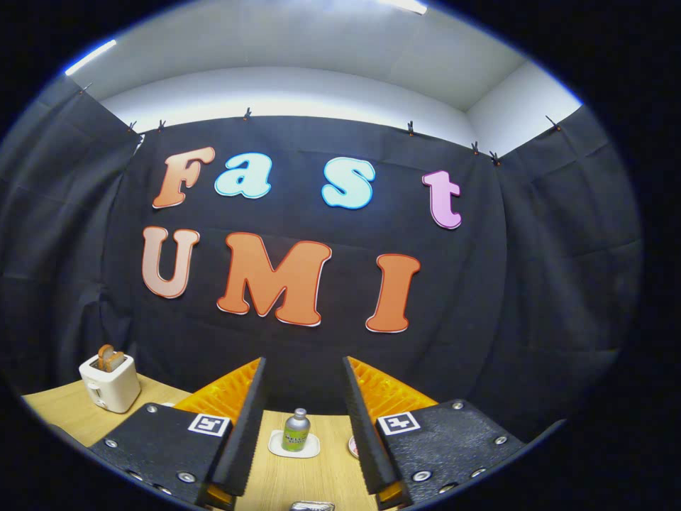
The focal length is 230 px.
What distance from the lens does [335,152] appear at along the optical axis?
79.3 centimetres

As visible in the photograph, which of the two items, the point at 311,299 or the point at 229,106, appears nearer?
the point at 311,299

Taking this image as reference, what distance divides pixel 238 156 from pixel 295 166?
0.237 metres

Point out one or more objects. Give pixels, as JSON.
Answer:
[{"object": "white coaster", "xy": [311, 446]}]

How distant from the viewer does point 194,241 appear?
70.9cm

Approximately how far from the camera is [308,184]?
767mm

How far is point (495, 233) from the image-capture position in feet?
2.611

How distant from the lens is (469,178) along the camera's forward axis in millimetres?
825

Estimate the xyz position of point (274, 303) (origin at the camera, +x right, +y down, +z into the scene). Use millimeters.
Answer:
(-213, 179, 718)

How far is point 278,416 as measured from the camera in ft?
1.946

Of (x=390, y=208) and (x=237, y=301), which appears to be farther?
(x=390, y=208)

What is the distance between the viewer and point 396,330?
735 millimetres

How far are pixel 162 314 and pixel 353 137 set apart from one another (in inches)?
43.10

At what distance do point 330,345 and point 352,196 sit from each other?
577 millimetres

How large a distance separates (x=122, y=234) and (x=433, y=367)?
1396 mm

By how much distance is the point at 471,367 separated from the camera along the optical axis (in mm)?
721

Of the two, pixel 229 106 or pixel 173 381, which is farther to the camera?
pixel 229 106

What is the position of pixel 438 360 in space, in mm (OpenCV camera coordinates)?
(379, 429, 723)
